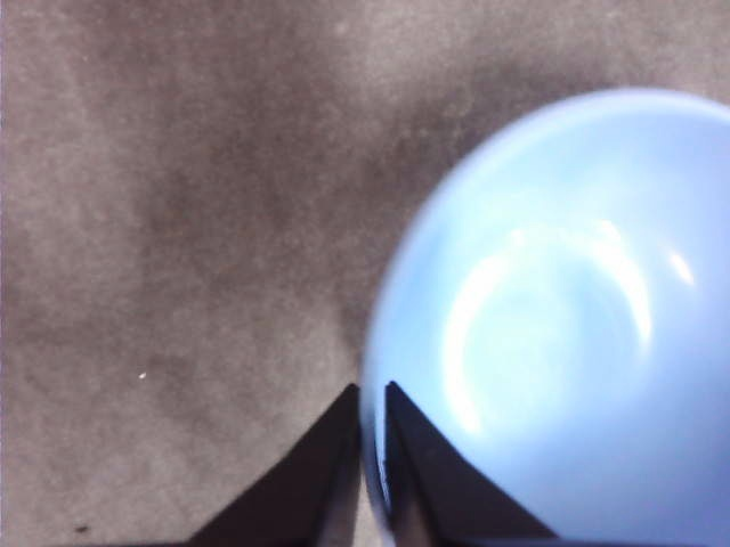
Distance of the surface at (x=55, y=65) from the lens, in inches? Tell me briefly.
From the viewpoint of this photo, the surface at (x=55, y=65) is 5.8 in away.

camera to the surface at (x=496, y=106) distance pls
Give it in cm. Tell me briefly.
The surface at (x=496, y=106) has a depth from the camera of 17.0 cm.

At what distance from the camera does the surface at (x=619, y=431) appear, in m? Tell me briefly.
The depth of the surface at (x=619, y=431) is 0.158 m.

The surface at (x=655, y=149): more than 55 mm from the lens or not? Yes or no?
yes

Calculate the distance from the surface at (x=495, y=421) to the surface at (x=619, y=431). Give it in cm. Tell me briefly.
The surface at (x=619, y=431) lies at a distance from the surface at (x=495, y=421) of about 3.8 cm.

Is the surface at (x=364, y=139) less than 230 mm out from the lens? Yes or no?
yes

